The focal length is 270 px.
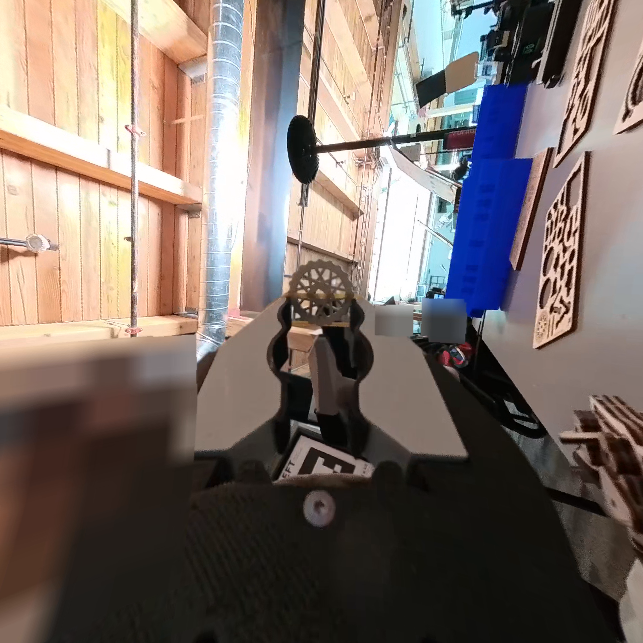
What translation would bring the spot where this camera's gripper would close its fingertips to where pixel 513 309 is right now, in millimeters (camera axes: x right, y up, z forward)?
(302, 4, 271)

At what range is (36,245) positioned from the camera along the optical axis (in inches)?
68.61

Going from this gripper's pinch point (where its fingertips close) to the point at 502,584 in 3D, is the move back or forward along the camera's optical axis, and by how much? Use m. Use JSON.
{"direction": "back", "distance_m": 0.111}

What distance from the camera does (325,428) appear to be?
0.18 metres

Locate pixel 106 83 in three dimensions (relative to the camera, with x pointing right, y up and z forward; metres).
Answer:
(-1.665, 1.839, 2.088)

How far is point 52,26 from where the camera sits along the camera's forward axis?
1.79 meters

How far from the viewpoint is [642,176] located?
157 millimetres

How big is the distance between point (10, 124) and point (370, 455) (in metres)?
2.45

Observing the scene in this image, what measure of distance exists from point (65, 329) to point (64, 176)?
1.11 m

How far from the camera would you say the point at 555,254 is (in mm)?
271

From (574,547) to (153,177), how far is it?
147.17 inches

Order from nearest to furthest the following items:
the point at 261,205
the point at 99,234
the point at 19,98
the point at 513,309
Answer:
the point at 513,309 → the point at 19,98 → the point at 99,234 → the point at 261,205

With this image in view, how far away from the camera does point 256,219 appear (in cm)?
284.9

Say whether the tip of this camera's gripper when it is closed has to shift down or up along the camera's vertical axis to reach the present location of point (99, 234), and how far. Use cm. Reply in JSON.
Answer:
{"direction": "up", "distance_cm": 69.9}

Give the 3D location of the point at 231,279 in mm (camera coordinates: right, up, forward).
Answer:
(-933, 436, 2798)

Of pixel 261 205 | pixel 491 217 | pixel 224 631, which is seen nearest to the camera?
pixel 224 631

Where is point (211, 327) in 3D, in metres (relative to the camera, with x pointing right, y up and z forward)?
(-0.959, -0.048, 2.345)

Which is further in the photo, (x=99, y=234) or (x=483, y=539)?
(x=99, y=234)

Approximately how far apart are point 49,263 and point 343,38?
234.19 inches

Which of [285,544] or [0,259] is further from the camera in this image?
[0,259]

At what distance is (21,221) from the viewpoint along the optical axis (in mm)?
1794

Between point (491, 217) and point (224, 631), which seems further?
point (491, 217)

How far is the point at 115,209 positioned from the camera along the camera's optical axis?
2279 mm

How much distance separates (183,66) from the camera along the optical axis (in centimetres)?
254.8

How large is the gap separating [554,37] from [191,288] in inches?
120.99

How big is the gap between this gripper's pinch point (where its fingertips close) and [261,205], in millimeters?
2989

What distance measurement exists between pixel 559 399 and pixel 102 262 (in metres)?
2.91
